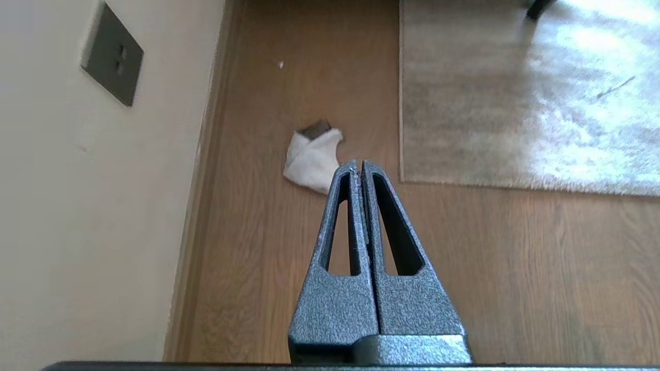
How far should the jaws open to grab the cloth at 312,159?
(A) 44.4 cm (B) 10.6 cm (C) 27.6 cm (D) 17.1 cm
B
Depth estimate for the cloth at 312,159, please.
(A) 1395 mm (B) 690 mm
B
